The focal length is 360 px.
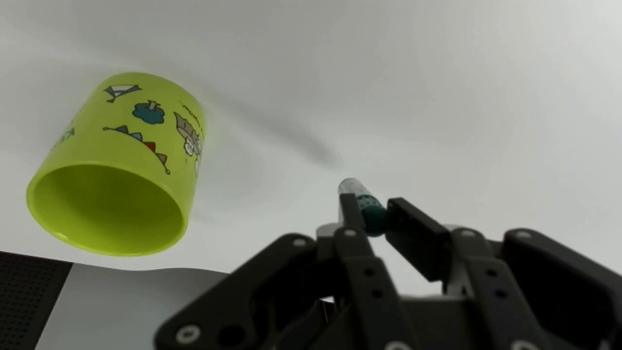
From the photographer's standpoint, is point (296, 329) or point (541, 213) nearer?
point (296, 329)

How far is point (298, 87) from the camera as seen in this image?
265 mm

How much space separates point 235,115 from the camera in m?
0.28

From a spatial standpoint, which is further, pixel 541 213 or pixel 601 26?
pixel 541 213

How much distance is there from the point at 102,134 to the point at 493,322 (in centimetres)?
20.2

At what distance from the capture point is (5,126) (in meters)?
0.26

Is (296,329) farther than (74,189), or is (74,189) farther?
(74,189)

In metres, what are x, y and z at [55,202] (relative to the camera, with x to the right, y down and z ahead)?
(-0.156, 0.016, 0.217)

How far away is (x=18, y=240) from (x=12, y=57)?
21.5cm

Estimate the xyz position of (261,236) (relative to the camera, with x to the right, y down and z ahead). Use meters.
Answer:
(-0.056, 0.066, 0.389)

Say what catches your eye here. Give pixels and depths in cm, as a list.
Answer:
- cup [145, 135]: 20.7 cm

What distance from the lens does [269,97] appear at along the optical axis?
0.27m

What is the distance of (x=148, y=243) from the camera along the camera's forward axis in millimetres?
241

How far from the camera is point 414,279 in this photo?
131 millimetres

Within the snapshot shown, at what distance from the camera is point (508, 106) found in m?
0.29

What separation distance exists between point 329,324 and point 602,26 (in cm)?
29.5

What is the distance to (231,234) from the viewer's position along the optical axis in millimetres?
382

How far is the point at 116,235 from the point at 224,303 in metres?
0.19
